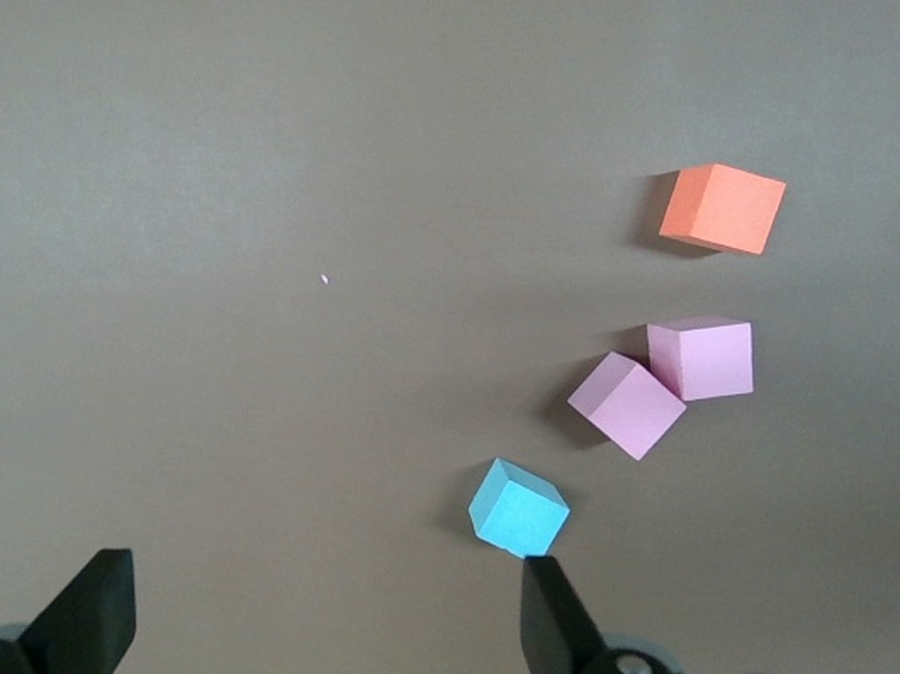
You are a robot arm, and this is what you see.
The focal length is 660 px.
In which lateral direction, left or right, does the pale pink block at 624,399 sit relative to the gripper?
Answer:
right
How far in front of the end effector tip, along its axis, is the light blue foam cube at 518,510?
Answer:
about 39.3 centimeters
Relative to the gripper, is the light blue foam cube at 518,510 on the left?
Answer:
no
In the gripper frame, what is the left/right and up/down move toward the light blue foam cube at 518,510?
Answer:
right by 13.7 centimeters, then down by 11.9 centimeters
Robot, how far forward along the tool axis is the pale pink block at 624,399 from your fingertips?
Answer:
about 38.8 centimeters
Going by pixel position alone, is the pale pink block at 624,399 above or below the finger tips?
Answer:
above
